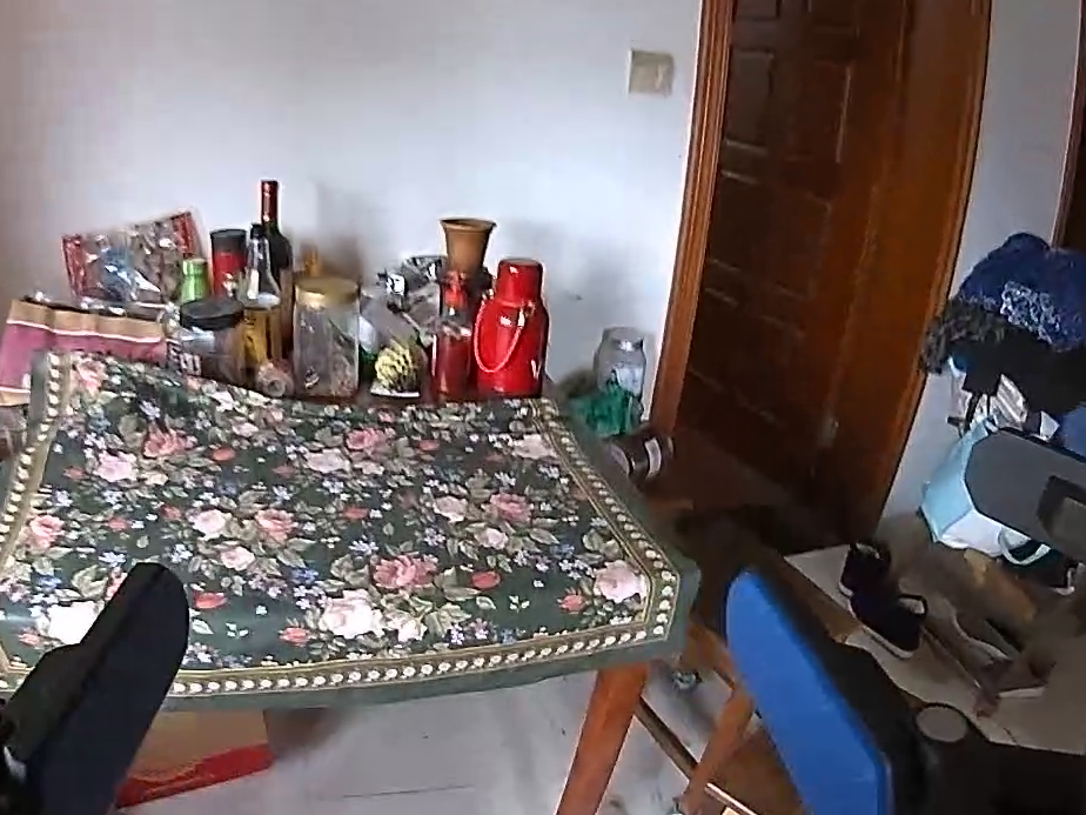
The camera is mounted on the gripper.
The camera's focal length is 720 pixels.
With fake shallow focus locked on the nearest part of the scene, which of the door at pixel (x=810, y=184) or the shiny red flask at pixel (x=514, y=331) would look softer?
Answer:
the door
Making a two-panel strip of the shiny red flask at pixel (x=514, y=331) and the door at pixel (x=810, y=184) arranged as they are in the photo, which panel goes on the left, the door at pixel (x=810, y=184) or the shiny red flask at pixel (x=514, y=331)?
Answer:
the shiny red flask
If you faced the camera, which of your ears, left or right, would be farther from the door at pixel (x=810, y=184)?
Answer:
right
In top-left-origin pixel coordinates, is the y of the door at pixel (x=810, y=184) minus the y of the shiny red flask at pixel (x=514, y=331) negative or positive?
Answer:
negative
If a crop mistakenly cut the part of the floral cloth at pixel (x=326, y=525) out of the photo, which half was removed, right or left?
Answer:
left
